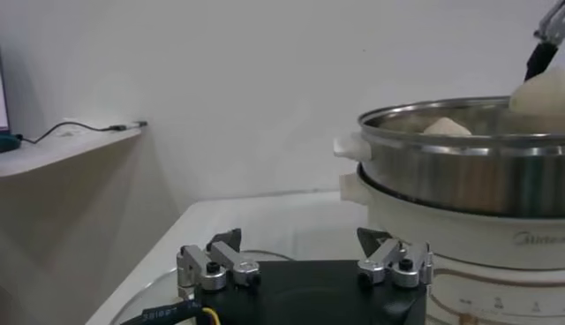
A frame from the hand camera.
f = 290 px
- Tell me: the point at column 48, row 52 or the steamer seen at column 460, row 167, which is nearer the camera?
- the steamer seen at column 460, row 167
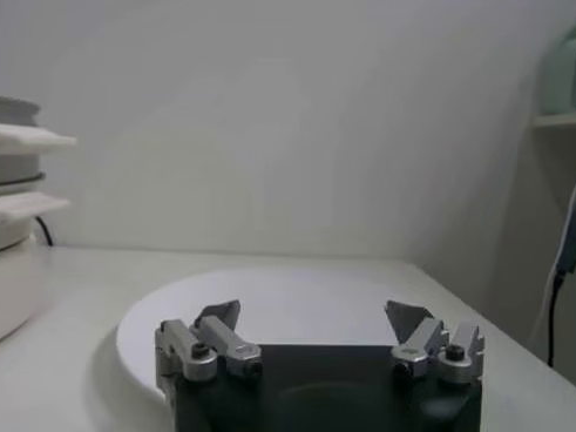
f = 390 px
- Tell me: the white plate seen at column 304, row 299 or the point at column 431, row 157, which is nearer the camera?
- the white plate seen at column 304, row 299
